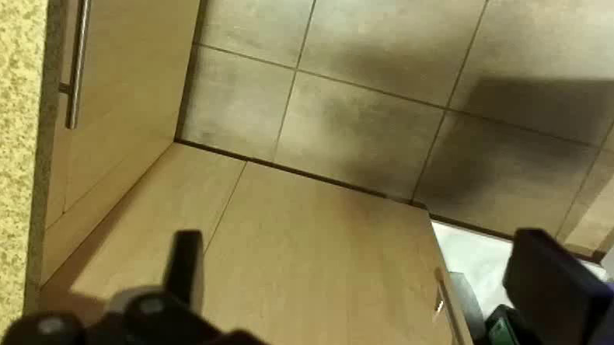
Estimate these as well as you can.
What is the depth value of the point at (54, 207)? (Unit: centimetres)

65.4 centimetres

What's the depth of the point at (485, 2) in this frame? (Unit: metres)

1.263 metres

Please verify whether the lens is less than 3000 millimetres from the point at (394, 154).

yes

